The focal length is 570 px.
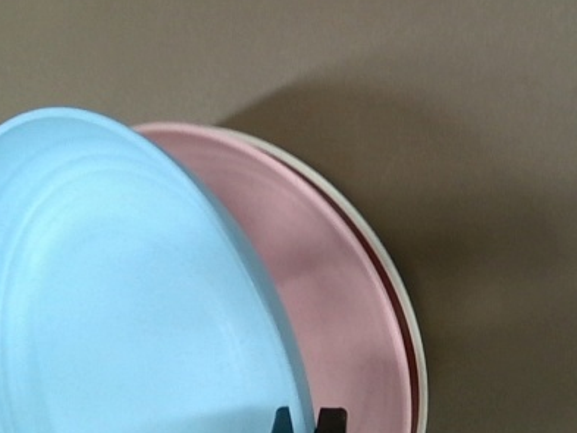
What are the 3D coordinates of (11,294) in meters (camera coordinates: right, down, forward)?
(-0.103, 0.029, 0.222)

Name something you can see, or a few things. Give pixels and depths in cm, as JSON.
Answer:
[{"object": "pink plate", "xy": [332, 304], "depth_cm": 21.2}, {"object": "beige plate", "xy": [420, 363], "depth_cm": 19.6}]

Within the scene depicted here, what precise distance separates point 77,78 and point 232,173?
0.434ft

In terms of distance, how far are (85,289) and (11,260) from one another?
33 mm

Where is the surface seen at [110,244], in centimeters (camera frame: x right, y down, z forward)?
(-5.8, 0.9, 19.4)

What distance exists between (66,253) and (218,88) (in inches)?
3.86

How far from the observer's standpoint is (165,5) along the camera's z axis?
267mm

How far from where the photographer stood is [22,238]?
0.689 feet

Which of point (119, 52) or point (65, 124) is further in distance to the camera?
point (119, 52)

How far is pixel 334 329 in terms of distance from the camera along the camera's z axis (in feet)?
0.70

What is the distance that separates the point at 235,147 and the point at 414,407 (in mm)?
114

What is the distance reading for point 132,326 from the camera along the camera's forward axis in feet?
0.65

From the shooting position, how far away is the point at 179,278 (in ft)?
0.60

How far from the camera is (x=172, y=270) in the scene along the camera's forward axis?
18.4cm

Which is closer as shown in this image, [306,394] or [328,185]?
[306,394]

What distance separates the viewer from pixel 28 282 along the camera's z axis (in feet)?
0.71

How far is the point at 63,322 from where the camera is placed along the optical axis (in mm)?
215

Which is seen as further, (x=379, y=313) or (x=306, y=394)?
(x=379, y=313)
